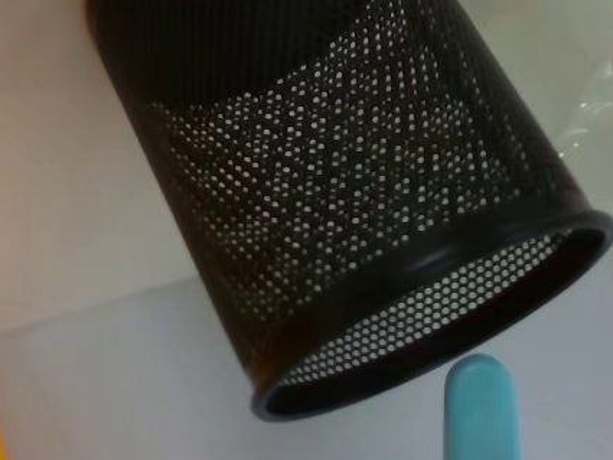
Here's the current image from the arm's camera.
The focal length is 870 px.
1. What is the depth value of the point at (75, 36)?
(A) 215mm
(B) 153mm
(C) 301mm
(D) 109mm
A
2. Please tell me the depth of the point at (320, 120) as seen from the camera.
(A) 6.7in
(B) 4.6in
A
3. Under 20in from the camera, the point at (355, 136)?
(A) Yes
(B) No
A
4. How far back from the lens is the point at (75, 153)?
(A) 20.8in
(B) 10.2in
B
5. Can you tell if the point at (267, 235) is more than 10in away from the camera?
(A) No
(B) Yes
A
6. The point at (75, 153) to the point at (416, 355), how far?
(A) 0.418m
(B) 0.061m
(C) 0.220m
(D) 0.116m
D
